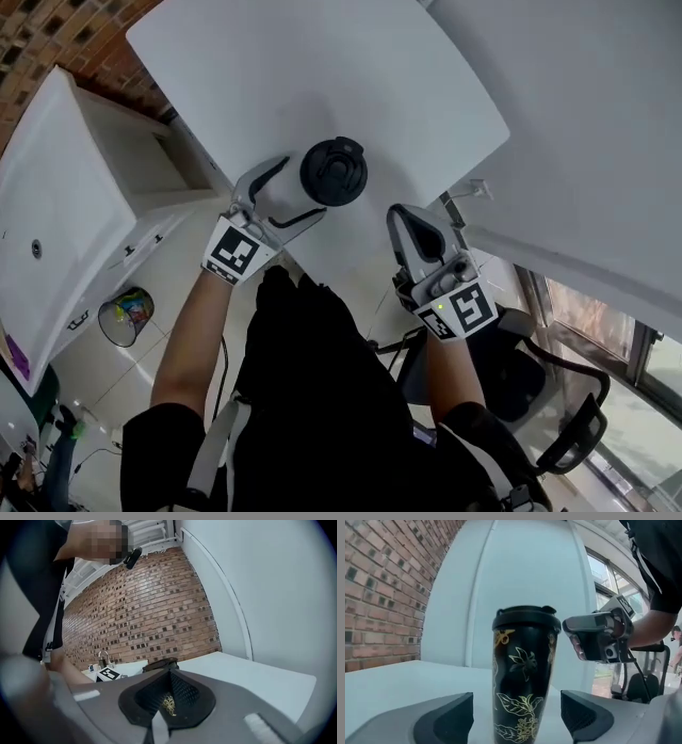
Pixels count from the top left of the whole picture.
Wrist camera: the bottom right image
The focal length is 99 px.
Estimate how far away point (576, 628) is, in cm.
15.9
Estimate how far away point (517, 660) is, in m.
0.092
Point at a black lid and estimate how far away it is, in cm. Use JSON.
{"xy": [525, 615], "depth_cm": 8.7}
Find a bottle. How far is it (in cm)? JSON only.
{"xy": [524, 676], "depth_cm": 9.2}
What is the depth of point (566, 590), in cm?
67.5
